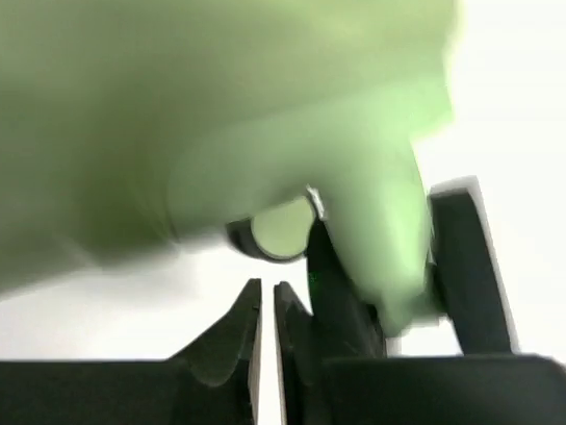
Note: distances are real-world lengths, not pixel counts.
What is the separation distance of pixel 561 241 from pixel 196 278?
1.095ft

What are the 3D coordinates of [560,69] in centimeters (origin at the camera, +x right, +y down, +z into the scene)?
(24.6, -12.7, 36.9)

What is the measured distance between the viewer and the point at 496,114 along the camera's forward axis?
355 mm

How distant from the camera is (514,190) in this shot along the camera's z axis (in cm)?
36.4

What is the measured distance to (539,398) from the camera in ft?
0.106

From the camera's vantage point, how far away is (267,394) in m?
0.111

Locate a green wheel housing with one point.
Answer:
(372, 210)

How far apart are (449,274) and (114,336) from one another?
257 millimetres

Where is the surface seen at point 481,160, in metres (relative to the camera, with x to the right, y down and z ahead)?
(0.170, -0.044, 0.354)

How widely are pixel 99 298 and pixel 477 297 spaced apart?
0.845ft

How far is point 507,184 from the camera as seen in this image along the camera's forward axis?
0.362 metres

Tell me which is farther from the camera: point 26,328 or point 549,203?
point 549,203

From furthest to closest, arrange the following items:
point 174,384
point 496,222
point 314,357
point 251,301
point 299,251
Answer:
1. point 496,222
2. point 299,251
3. point 251,301
4. point 314,357
5. point 174,384

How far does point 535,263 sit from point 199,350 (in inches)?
15.17

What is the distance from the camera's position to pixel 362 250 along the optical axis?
101 mm

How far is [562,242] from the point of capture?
0.381 m

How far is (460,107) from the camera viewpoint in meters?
0.344
